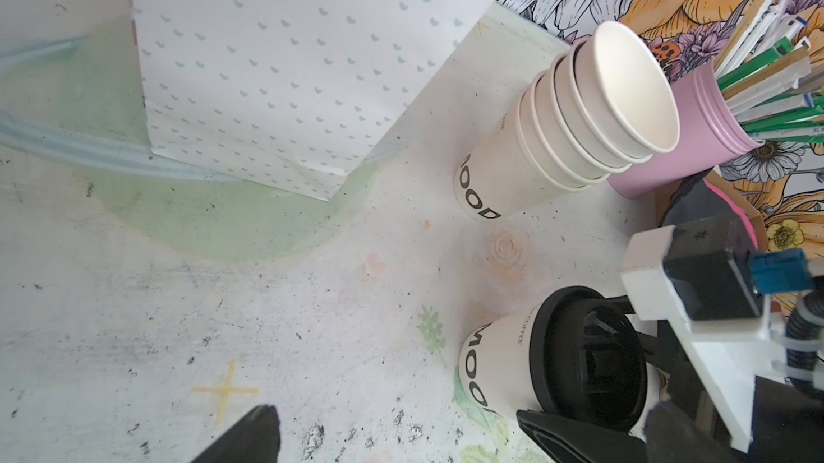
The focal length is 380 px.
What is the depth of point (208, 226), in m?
0.233
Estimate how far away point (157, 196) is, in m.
0.223
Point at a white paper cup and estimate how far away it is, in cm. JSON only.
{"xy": [565, 147], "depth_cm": 25.8}
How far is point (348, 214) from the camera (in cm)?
28.4
